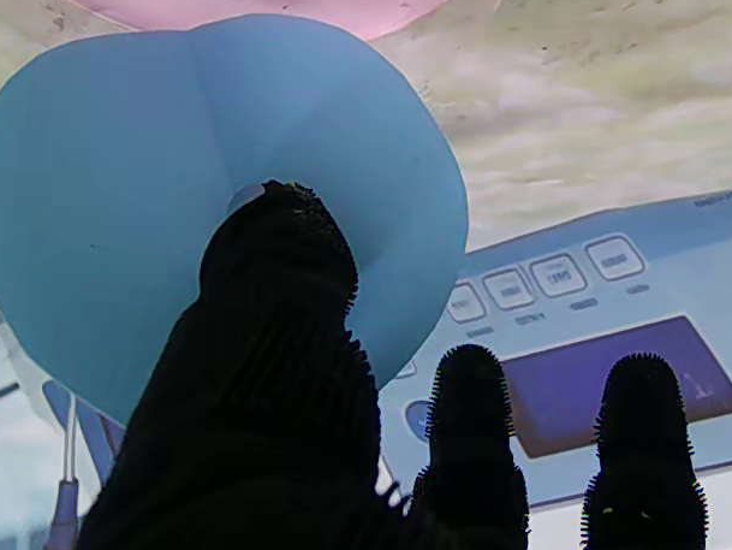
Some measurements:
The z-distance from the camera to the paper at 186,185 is 4.9 inches.
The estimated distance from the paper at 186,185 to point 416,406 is 12.7 inches.
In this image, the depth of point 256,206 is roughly 4.3 inches.
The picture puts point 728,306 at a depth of 14.7 inches.
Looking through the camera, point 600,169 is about 11.2 inches away.
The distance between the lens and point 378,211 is 5.2 inches.
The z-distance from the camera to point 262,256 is 3.7 inches.
